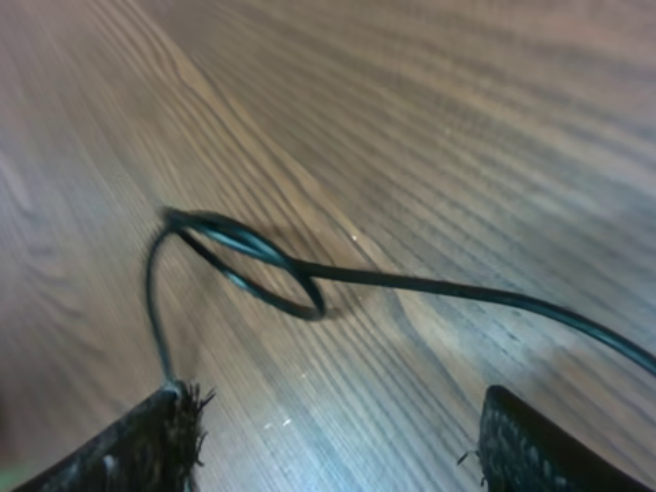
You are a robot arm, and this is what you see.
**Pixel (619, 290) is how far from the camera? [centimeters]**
14.4

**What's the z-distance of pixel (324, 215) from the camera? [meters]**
0.205

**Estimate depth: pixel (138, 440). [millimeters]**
69

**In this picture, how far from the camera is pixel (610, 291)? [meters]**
0.145

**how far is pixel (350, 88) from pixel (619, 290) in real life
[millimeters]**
140

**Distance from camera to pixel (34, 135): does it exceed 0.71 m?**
nope

